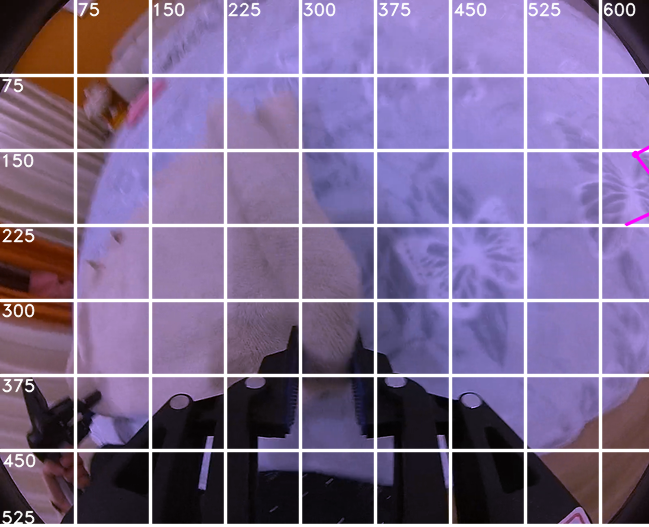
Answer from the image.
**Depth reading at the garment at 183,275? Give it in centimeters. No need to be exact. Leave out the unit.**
19

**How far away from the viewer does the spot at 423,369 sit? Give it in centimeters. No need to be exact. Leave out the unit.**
11

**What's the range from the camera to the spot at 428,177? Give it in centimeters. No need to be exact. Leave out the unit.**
14

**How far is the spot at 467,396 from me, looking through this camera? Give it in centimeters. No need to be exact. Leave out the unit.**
6

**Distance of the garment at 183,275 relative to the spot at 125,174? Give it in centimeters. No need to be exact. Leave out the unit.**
52

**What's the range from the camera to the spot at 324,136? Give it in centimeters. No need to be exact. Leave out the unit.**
18

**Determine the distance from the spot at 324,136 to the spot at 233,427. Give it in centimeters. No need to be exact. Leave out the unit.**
19

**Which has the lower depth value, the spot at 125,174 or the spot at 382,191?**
spot at 382,191

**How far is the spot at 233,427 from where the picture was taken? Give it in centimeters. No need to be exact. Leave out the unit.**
6

